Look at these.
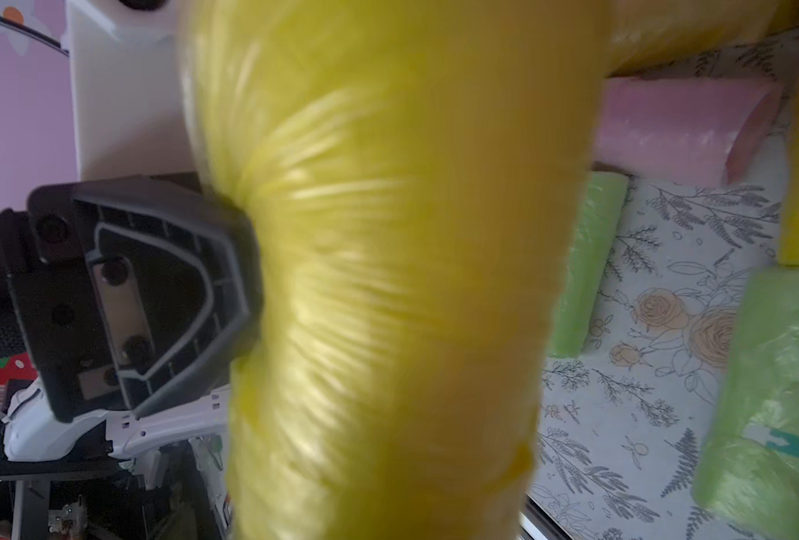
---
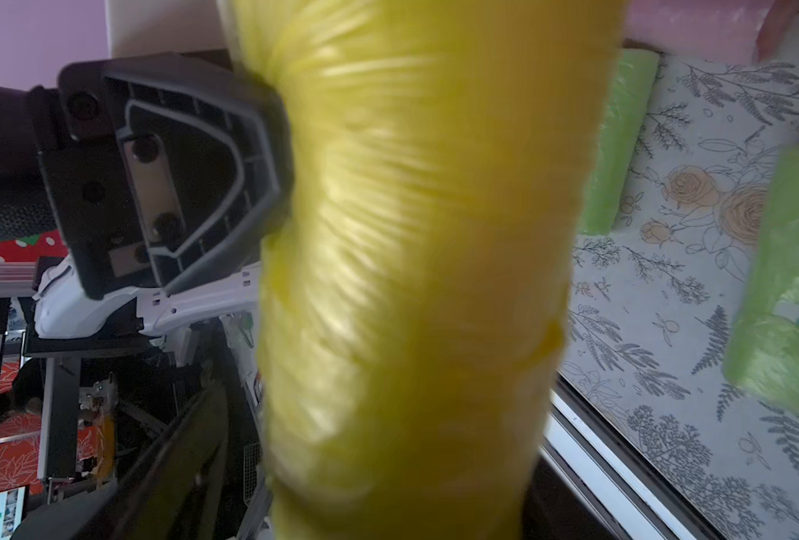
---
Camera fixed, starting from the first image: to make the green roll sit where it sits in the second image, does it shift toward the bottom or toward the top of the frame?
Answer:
Toward the top.
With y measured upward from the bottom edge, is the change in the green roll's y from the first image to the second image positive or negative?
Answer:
Positive.
